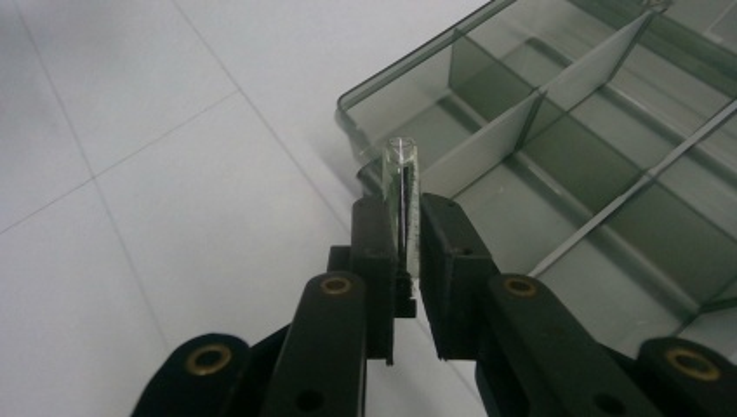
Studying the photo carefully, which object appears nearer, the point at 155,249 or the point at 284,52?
the point at 155,249

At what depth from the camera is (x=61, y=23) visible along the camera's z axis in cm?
26.0

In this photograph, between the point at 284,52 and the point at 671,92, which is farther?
the point at 284,52

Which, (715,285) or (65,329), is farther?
(65,329)

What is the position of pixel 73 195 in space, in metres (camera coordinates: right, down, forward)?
(-0.156, -0.007, 0.199)

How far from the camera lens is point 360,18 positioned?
231 mm

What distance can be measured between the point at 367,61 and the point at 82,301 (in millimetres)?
188

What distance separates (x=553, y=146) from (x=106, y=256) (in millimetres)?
212

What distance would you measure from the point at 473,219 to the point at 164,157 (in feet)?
0.538

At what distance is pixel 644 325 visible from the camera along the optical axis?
0.143m

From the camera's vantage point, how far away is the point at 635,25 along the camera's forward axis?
0.152 meters

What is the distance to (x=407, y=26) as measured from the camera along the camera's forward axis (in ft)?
0.733

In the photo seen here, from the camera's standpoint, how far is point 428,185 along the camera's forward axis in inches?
5.58

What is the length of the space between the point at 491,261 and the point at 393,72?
0.357ft

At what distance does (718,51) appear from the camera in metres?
0.143

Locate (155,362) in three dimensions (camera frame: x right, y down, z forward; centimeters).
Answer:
(-9.0, 6.5, 15.9)

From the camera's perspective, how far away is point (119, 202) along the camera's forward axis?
0.637ft

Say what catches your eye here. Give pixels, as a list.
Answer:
- small clear tube (400,185)
